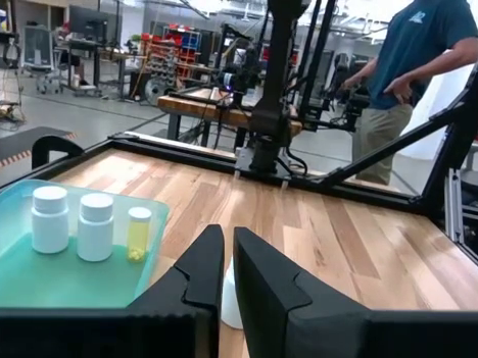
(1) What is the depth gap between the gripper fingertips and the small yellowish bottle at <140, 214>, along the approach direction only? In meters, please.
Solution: Approx. 0.25m.
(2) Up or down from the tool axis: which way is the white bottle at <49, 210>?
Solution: For pointing at the white bottle at <49, 210>, the required vertical shift in the tool frame is down.
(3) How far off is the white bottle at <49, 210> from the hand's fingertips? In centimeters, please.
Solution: Looks like 31cm.
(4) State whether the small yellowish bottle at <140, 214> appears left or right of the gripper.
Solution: Pretty sure it's left.
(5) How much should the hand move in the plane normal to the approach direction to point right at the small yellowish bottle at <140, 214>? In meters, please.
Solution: The gripper should go 0.08m to the left and 0.10m down.
